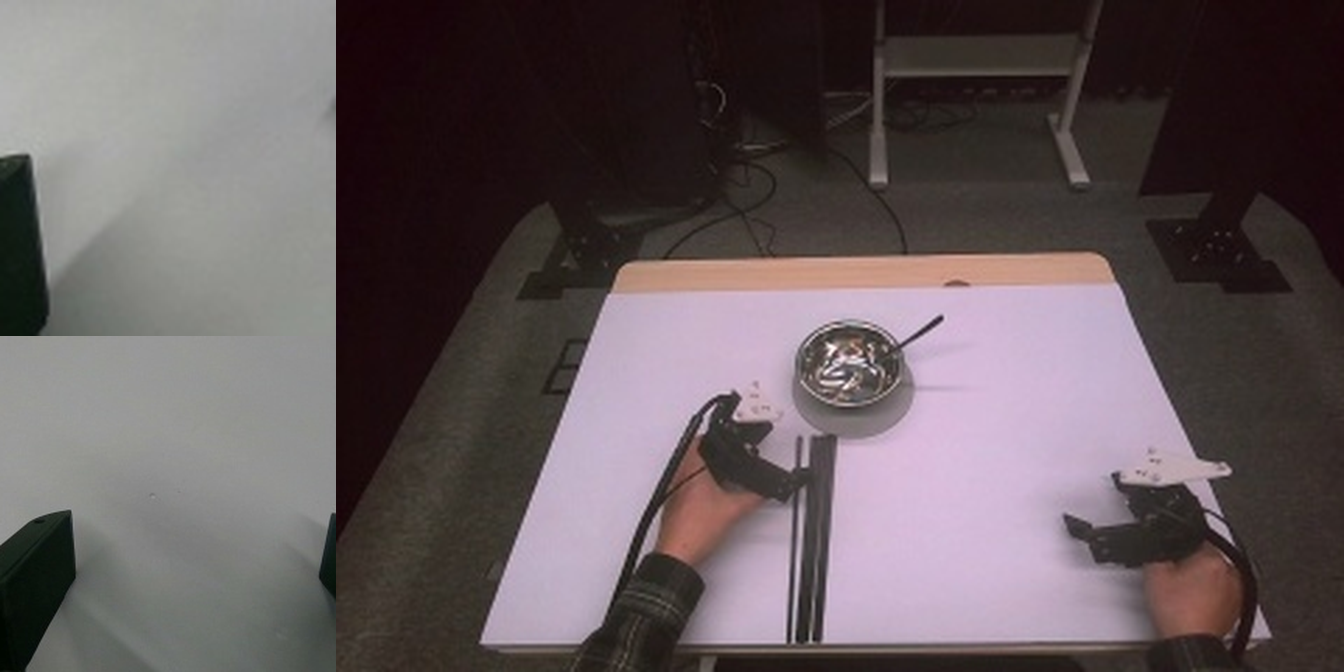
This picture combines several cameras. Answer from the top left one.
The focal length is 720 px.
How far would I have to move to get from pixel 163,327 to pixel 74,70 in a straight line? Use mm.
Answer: Approximately 44 mm.
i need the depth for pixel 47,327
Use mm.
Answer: That's 102 mm.
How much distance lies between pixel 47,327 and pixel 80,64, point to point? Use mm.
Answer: 41 mm
